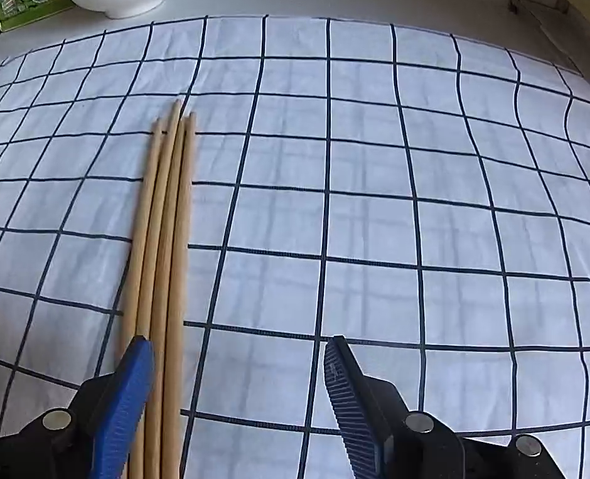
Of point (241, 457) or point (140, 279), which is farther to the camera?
point (140, 279)

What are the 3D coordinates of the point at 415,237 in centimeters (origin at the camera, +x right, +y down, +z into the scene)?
(6.0, -0.1, 18.5)

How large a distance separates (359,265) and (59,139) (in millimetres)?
211

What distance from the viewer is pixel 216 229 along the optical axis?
0.185 metres

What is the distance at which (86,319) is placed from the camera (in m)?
0.158

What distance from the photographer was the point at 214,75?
25.0 centimetres

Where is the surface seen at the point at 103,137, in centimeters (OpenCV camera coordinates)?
(-12.1, -6.7, 22.0)

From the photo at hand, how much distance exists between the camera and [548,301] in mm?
166

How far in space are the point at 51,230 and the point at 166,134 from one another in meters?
0.089

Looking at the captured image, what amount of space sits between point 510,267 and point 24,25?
57.1 centimetres

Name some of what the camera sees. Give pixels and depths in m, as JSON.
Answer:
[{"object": "cloth", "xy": [257, 290], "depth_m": 0.169}]

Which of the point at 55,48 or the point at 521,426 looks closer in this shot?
the point at 521,426

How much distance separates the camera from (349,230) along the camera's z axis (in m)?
0.187

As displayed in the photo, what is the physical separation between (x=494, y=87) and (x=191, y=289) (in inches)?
9.60

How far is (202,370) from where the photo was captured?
14.9 cm

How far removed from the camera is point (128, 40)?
10.37 inches

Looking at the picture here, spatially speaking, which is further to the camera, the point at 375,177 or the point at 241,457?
the point at 375,177

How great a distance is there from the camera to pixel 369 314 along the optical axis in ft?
0.541
